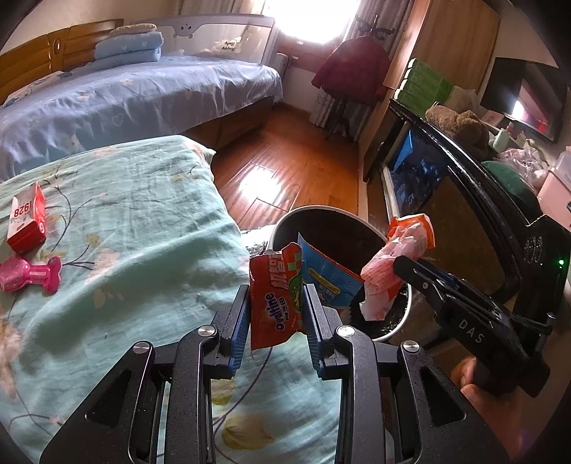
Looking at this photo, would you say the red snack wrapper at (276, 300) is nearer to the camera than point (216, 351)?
no
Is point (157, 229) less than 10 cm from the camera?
no
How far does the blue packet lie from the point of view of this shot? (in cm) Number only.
14.3
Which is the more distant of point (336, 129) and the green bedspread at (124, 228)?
point (336, 129)
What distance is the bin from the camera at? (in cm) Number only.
24.0
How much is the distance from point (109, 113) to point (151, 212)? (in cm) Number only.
43.7
